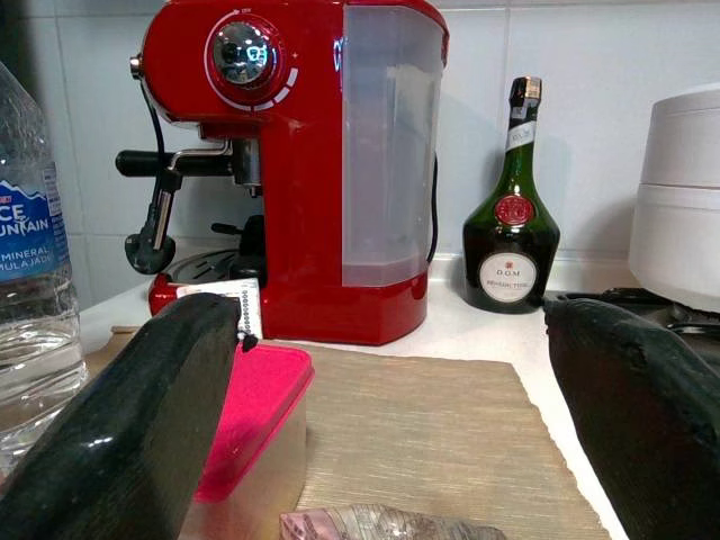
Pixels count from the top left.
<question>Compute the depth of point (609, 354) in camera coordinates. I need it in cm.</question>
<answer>7.6</answer>
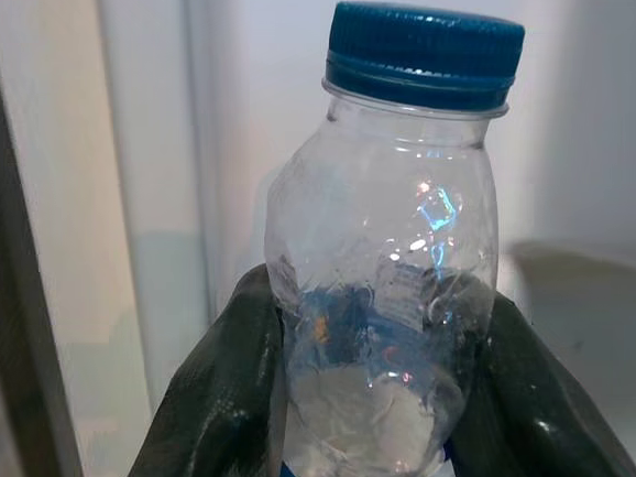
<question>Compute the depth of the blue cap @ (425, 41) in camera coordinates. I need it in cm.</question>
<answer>6.1</answer>
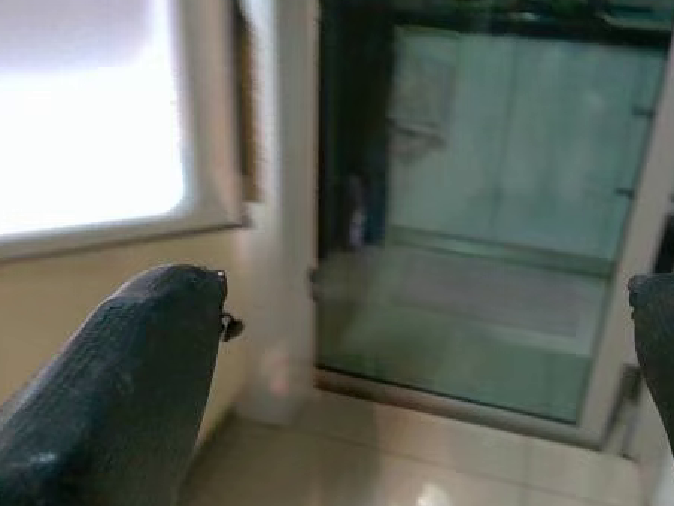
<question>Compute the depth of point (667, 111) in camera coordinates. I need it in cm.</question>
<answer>80.4</answer>
